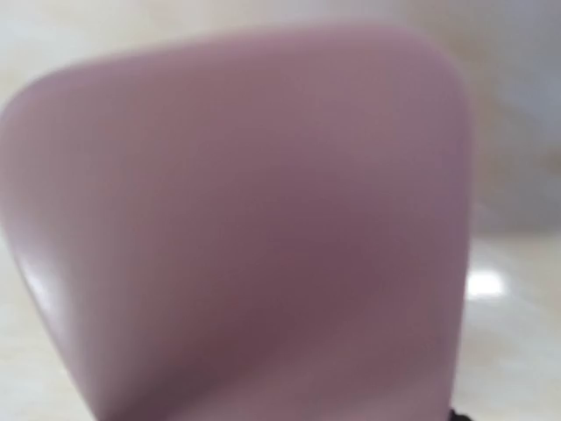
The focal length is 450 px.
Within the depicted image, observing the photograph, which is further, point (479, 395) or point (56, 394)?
point (56, 394)

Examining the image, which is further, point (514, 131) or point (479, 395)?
point (479, 395)

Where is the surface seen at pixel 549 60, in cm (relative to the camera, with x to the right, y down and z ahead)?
(7.5, -4.1, 10.7)

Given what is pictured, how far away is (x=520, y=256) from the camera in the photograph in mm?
129

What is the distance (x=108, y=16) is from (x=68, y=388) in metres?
0.209

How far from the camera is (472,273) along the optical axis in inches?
5.35

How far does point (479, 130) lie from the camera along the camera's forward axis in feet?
0.396

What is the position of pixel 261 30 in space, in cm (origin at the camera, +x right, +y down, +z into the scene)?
(-0.4, -5.5, 13.1)

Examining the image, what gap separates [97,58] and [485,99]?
13.2 centimetres

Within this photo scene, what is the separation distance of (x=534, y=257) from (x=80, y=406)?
0.254 metres

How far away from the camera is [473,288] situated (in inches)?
5.42

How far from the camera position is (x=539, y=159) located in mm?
117

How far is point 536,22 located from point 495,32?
11mm

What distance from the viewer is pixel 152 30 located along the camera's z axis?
142mm

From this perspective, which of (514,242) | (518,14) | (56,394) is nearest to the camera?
(518,14)

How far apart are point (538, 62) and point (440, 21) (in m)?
0.029

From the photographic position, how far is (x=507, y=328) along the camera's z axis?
13.8 cm

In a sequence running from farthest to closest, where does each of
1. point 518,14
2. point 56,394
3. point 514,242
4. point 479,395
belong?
point 56,394 → point 479,395 → point 514,242 → point 518,14

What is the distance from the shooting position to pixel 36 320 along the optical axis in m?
0.227

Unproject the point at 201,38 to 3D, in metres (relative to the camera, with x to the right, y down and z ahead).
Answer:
(-0.024, -0.056, 0.138)

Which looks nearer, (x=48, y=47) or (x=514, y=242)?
(x=514, y=242)

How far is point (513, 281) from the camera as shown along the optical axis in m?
0.132

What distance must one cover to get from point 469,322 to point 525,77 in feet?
0.265
